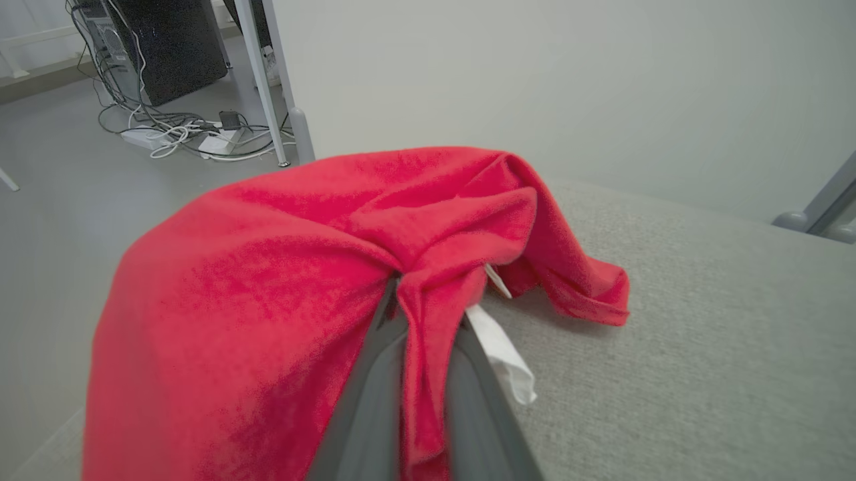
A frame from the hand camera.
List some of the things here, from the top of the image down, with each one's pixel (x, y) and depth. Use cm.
black computer tower: [172, 49], 143.2 cm
black power adapter: [230, 120], 119.1 cm
white power strip: [139, 137], 118.6 cm
white power strip: [223, 144], 115.0 cm

